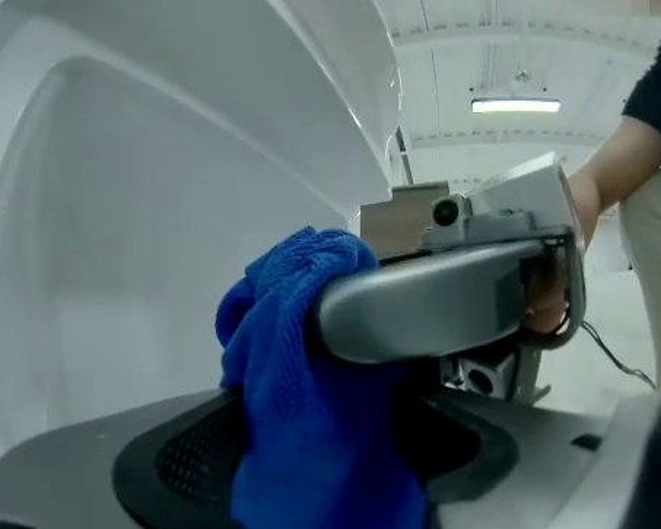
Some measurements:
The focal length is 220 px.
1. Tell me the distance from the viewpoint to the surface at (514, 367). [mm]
94
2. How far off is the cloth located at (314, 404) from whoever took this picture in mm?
69
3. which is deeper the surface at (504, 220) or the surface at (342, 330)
surface at (504, 220)
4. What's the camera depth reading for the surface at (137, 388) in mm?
160
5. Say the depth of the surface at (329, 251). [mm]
74
